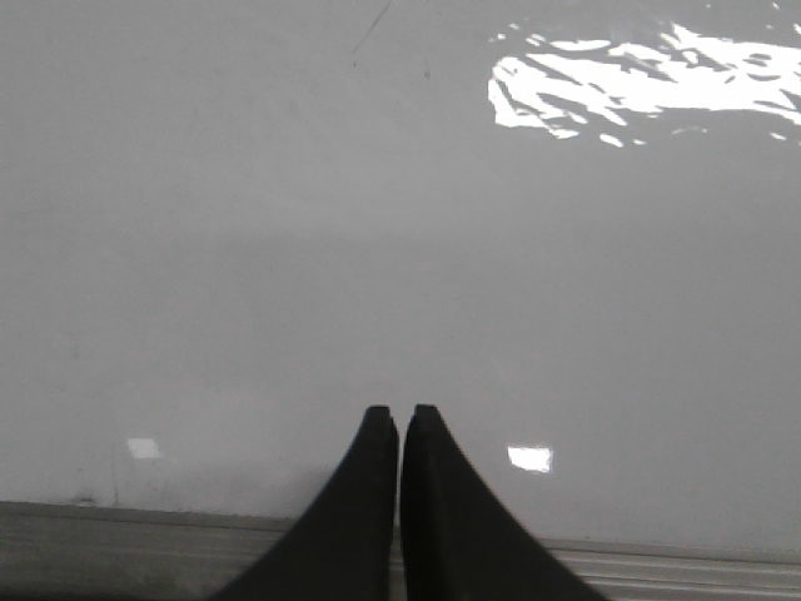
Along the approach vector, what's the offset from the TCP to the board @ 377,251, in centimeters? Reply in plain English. In the gripper's forward direction, the gap from the tips to the board @ 377,251 measures 5.3 cm.
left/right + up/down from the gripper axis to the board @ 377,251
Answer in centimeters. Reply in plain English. To line the gripper up with the board @ 377,251 in its own frame, it should move 0.5 cm to the left and 2.2 cm up.
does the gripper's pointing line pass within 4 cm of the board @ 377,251 Yes.
